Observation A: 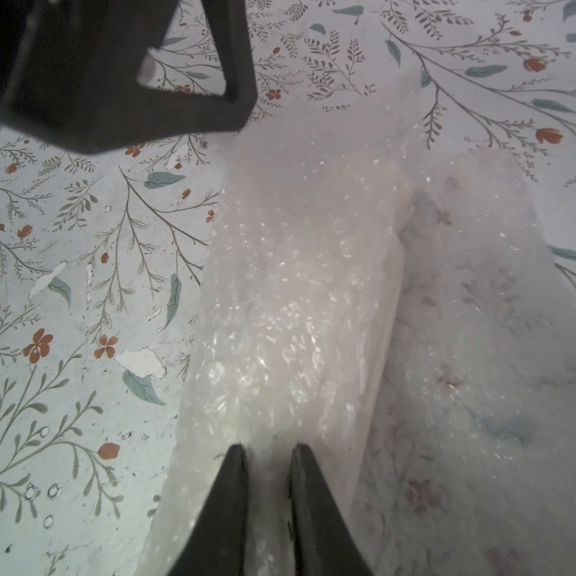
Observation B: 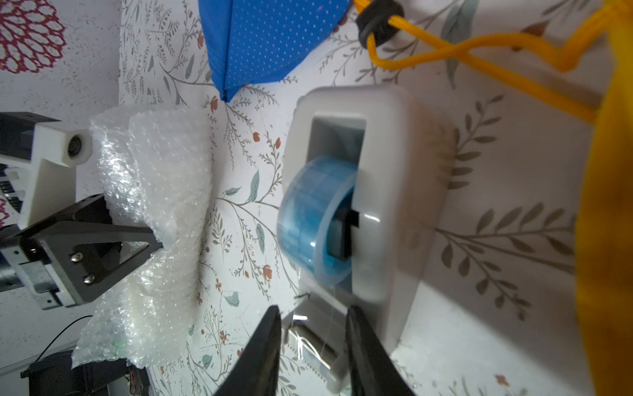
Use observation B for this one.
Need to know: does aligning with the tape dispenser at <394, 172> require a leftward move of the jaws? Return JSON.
{"result": false}
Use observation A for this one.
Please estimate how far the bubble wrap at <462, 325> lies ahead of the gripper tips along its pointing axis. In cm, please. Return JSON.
{"result_cm": 7.9}
